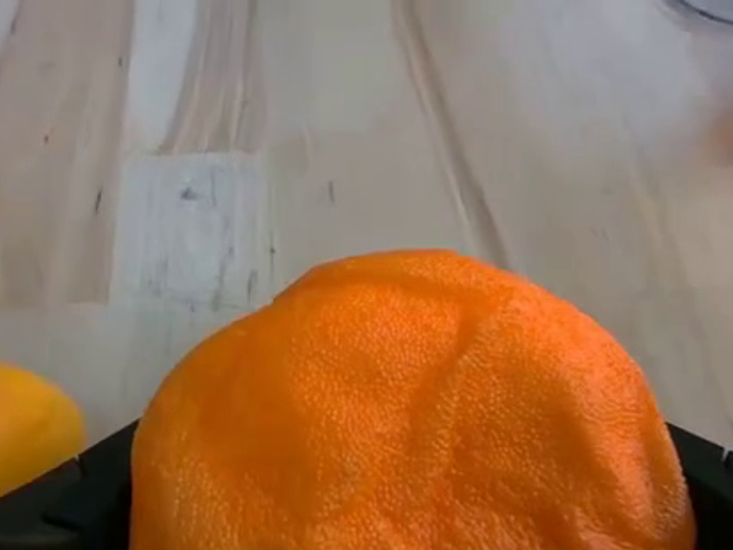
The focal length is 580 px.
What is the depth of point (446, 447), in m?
0.06
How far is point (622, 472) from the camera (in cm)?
6.2
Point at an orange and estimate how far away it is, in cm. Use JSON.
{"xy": [409, 479], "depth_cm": 6.2}
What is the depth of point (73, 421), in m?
0.11
